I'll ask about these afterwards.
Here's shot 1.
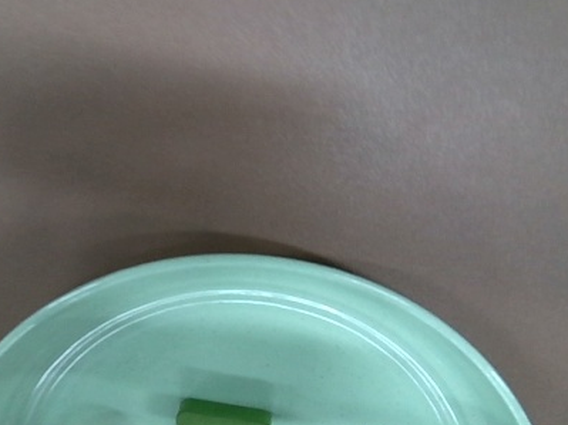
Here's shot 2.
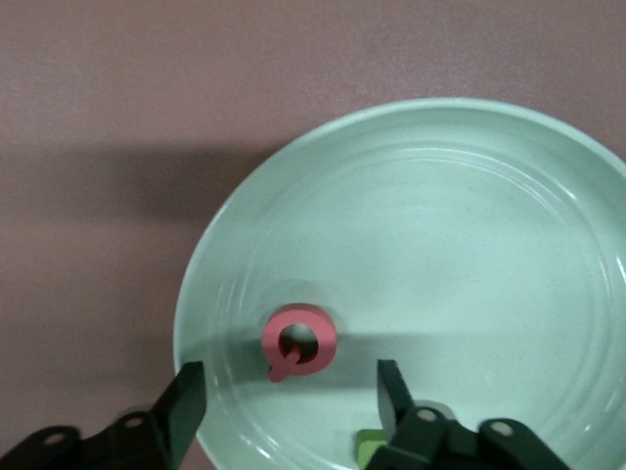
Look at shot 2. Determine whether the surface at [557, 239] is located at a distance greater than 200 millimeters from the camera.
No.
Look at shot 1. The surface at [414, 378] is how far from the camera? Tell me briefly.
The depth of the surface at [414, 378] is 180 millimeters.
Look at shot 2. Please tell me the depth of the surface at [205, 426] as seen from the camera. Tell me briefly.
The z-distance from the camera to the surface at [205, 426] is 159 millimeters.
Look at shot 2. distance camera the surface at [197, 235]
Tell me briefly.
The camera sees the surface at [197, 235] at a depth of 162 millimeters.
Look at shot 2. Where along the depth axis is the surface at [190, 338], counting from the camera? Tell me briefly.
The distance from the camera to the surface at [190, 338] is 151 millimeters.
